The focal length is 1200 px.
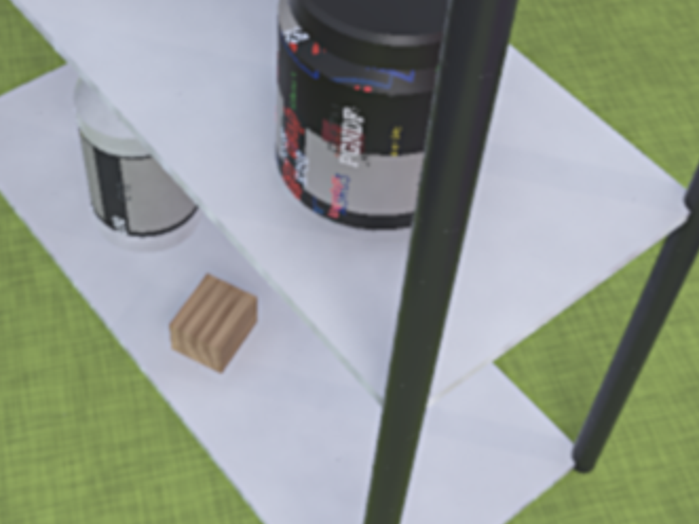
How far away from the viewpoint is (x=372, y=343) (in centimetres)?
41.0

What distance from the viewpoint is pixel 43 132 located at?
2.393 feet

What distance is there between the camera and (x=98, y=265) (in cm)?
67.5

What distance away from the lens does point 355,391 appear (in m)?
0.64

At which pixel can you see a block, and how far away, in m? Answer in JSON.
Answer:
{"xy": [214, 322], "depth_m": 0.629}

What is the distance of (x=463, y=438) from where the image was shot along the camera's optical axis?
2.054 ft

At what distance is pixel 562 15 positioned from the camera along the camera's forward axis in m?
0.83

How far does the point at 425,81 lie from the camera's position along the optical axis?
0.37m

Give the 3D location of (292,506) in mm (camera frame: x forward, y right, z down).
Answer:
(599, -28, 120)

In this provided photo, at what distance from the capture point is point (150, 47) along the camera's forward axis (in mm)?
485
